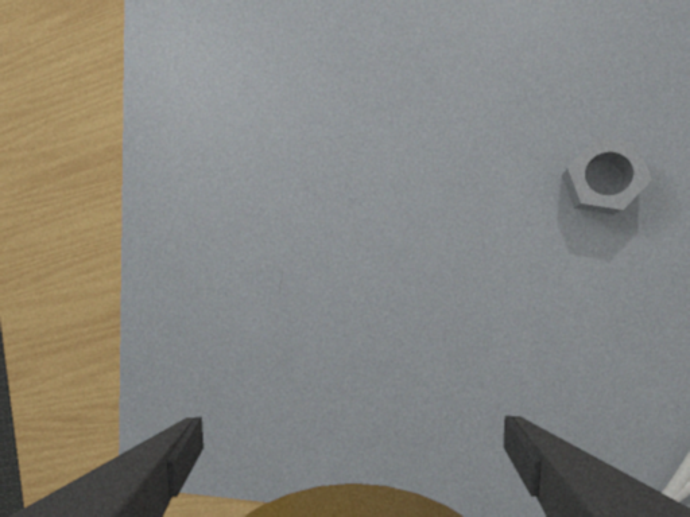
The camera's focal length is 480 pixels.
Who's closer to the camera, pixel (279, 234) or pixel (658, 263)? pixel (658, 263)
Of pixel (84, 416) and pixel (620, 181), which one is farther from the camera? pixel (84, 416)
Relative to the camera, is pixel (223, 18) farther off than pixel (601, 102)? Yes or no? yes
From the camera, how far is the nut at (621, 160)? 186 mm
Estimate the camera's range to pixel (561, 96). 201 mm
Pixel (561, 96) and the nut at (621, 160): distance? 38 mm
